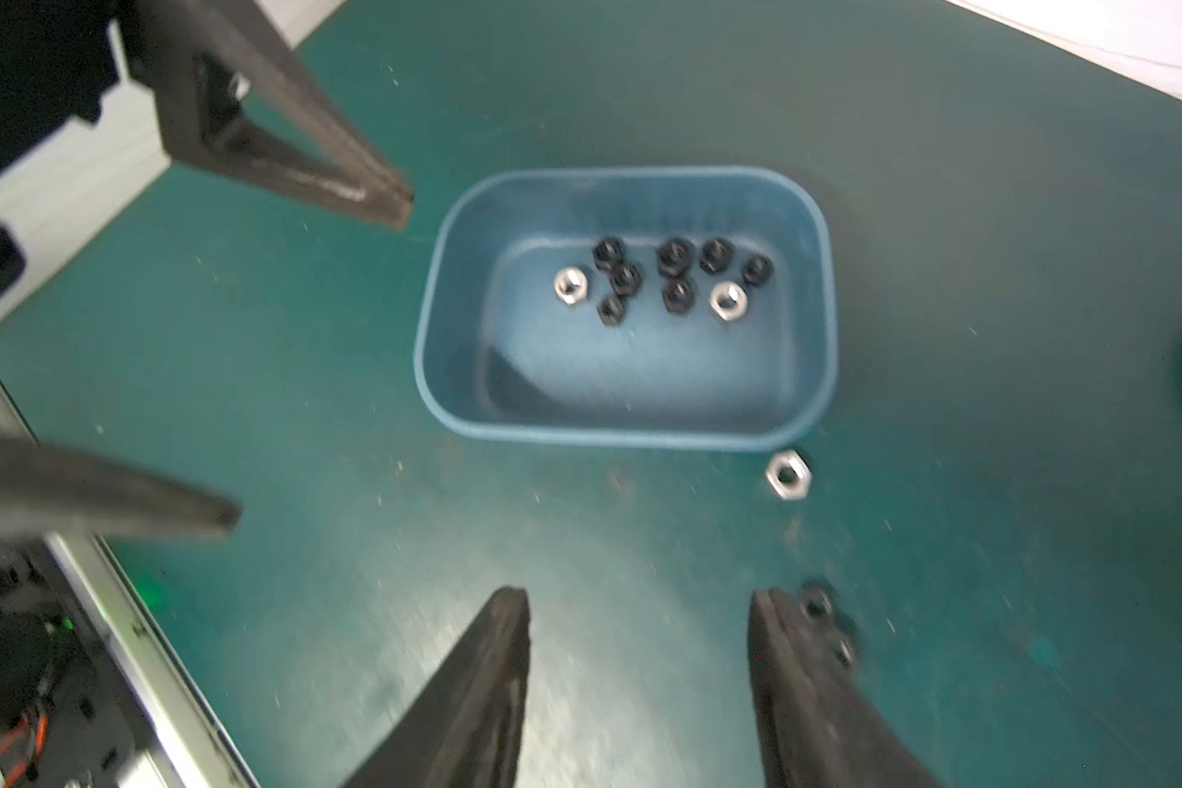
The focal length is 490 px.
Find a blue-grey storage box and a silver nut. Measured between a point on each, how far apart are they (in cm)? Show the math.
Blue-grey storage box: at (436, 335), depth ≈ 31.9 cm
Silver nut: at (789, 475), depth ≈ 31.7 cm
Offset across the image ≈ 24.3 cm
Depth offset = 31.9 − 31.7 = 0.2 cm
Total distance = √(offset across the image² + depth offset²) = √(24.3² + 0.2²) = 24.3 cm
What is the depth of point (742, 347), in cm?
34.9
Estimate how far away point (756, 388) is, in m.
0.338
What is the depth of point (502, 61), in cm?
46.5
